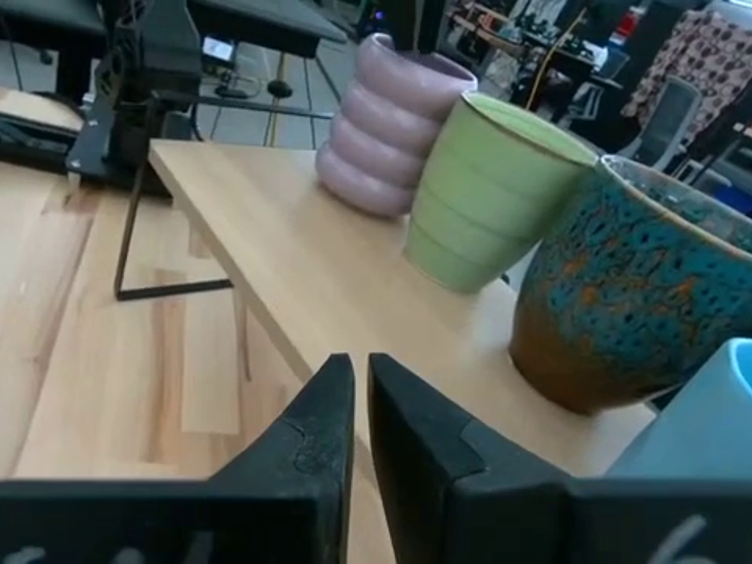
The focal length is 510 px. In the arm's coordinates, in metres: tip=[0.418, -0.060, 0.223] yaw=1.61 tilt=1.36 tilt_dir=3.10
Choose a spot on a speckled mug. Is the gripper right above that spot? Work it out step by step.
Speckled mug: at (661, 276)
Spot straight below the gripper: below the image
Error right in the image ≈ 0.134 m
Error up in the image ≈ 0.092 m
Image right, in the arm's axes = (cos(yaw), sin(yaw)) = (cos(1.61), sin(1.61)) = (-0.039, 0.999)
Image up, in the arm's axes = (-sin(yaw), cos(yaw)) = (-0.999, -0.039)
Move = error right × image right + error up × image up = 0.134 × (-0.039, 0.999) + 0.092 × (-0.999, -0.039) = (-0.097, 0.130) m
New position = tip + move = (0.418, -0.060) + (-0.097, 0.130) = (0.321, 0.070) m
Length of the move = √((-0.097)² + 0.130²) = 0.162 m
Lined up (within 0.02 m)? 0.162 ≥ 0.02, so no
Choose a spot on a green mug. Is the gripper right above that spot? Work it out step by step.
Green mug: at (509, 165)
Spot straight below the gripper: below the image
Error right in the image ≈ 0.091 m
Error up in the image ≈ 0.174 m
Image right, in the arm's axes = (cos(yaw), sin(yaw)) = (cos(1.61), sin(1.61)) = (-0.039, 0.999)
Image up, in the arm's axes = (-sin(yaw), cos(yaw)) = (-0.999, -0.039)
Move = error right × image right + error up × image up = 0.091 × (-0.039, 0.999) + 0.174 × (-0.999, -0.039) = (-0.177, 0.084) m
New position = tip + move = (0.418, -0.060) + (-0.177, 0.084) = (0.241, 0.024) m
Length of the move = √((-0.177)² + 0.084²) = 0.196 m
Lined up (within 0.02 m)? 0.196 ≥ 0.02, so no
